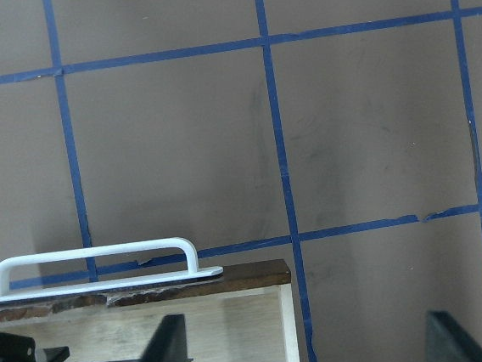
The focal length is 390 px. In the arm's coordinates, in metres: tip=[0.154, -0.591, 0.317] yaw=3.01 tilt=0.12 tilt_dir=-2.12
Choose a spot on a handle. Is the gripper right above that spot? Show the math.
Handle: pixel (183, 244)
Going straight down, the gripper lands at: (271, 228)
Offset right in the picture ≈ -0.079 m
Offset up in the picture ≈ 0.006 m (measured parallel to the ground, though from here the point appears below the landing spot)
Picture right, in the arm's axes = (cos(yaw), sin(yaw)) = (cos(3.01), sin(3.01)) = (-0.991, 0.131)
Picture up, in the arm's axes = (-sin(yaw), cos(yaw)) = (-0.131, -0.991)
Move = offset right × picture right + offset up × picture up = -0.079 × (-0.991, 0.131) + 0.006 × (-0.131, -0.991) = (0.078, -0.016) m
Target = tip + move = (0.154, -0.591) + (0.078, -0.016) = (0.232, -0.607) m
Length of the move = √(0.078² + (-0.016)²) = 0.080 m
Lined up (within 0.02 m)? 0.080 ≥ 0.02, so no
